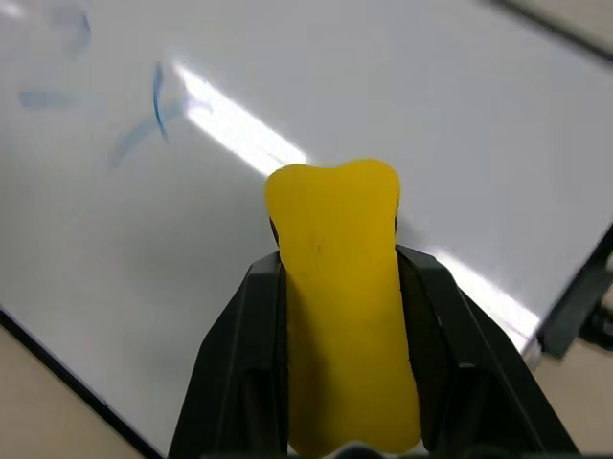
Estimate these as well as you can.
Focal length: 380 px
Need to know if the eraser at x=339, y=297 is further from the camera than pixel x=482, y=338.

Yes

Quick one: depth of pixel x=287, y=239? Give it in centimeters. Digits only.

9.2

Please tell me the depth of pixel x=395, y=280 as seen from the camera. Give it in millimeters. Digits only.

87

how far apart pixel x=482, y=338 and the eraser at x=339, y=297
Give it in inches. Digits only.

1.2

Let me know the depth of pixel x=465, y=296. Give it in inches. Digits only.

2.9

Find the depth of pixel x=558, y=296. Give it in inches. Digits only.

4.6

